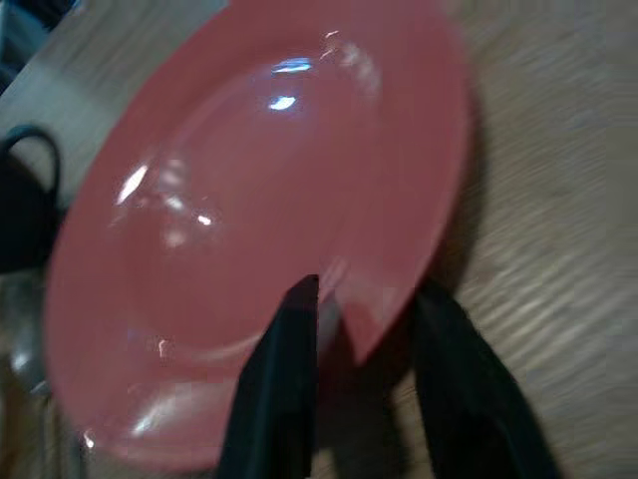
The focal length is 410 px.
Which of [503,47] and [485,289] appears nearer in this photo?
[485,289]

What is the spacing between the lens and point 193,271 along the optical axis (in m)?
0.165

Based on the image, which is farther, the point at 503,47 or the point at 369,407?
the point at 503,47

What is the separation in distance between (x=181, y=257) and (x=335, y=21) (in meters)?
0.113

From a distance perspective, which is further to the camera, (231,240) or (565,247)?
(231,240)

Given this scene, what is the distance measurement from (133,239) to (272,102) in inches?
3.66

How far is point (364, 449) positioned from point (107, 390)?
0.101m

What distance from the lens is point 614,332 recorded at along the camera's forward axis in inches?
3.31

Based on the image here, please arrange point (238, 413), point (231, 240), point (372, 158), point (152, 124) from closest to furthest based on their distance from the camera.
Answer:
1. point (238, 413)
2. point (372, 158)
3. point (231, 240)
4. point (152, 124)

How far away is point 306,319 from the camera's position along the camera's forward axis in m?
0.083

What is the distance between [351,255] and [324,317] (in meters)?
0.019

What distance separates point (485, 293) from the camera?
3.99 inches

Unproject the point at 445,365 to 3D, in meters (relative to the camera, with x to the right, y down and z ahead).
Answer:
(0.023, 0.023, 0.075)

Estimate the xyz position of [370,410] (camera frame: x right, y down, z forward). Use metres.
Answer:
(0.013, 0.044, 0.104)

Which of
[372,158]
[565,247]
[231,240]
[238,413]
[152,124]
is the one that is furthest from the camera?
[152,124]

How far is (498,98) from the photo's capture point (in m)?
0.122

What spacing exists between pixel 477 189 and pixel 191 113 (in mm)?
153

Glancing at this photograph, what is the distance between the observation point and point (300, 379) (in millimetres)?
71

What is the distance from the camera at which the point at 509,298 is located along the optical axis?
0.098m

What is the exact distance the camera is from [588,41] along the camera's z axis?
0.369ft

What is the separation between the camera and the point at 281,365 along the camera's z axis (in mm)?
72

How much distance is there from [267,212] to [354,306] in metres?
0.066

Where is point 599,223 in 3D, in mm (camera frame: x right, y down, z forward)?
(65, -4, 94)
